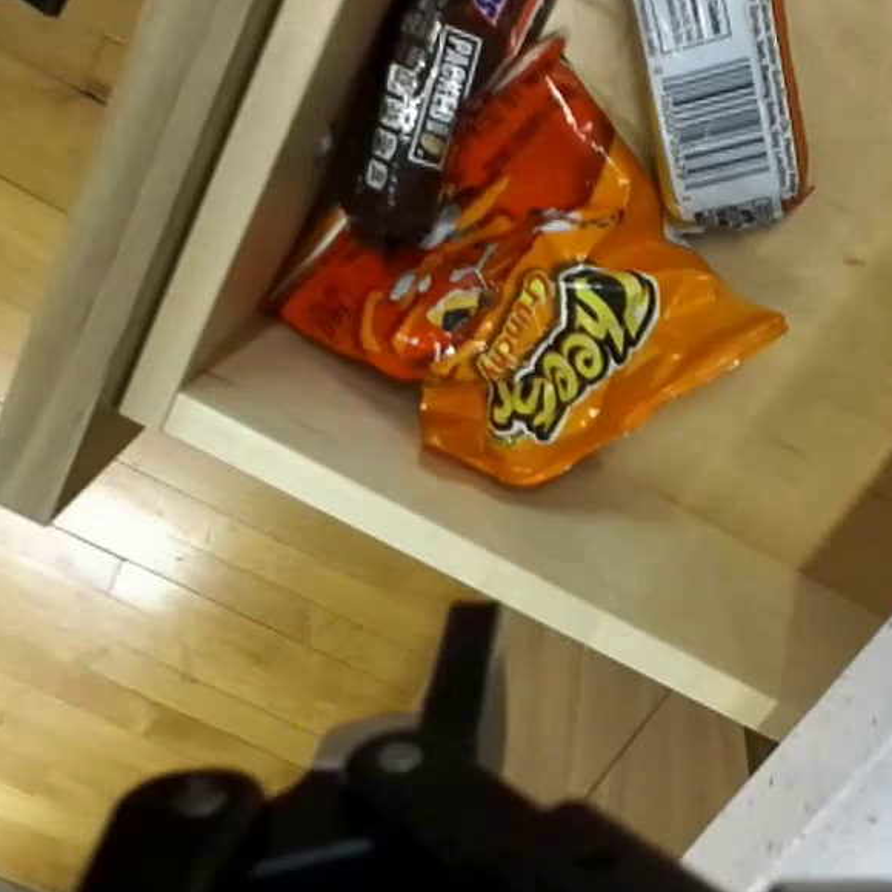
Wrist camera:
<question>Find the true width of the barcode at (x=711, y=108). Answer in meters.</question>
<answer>About 0.025 meters</answer>
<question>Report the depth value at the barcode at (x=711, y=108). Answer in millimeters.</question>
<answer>About 308 millimeters</answer>
